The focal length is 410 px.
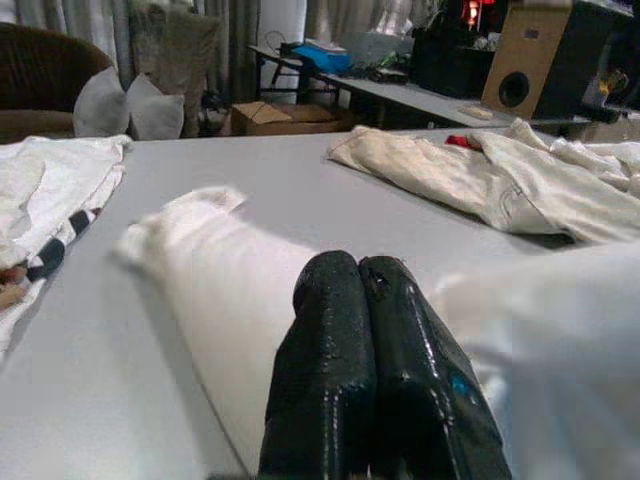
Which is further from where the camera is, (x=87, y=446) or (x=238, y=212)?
(x=238, y=212)

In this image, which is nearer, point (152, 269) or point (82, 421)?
point (82, 421)

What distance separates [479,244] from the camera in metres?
0.52

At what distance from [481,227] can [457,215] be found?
1.52 inches

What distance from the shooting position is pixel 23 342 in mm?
295

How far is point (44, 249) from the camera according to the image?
0.36 meters

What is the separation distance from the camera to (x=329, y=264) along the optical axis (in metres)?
0.09

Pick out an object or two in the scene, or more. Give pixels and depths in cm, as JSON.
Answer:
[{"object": "grey table", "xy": [90, 329], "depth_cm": 31.2}]

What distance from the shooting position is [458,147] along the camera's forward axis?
70.3cm

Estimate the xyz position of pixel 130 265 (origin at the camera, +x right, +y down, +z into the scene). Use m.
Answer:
(-0.183, 0.022, 0.385)

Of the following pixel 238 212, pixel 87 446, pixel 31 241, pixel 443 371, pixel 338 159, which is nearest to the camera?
pixel 443 371

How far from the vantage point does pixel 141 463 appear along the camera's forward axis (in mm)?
232

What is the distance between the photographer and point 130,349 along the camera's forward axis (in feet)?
0.98

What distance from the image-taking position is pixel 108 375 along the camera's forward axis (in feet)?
0.91

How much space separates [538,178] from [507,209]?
7.3cm

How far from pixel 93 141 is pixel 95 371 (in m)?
0.43

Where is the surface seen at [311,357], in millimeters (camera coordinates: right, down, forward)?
(-2, 17, 61)
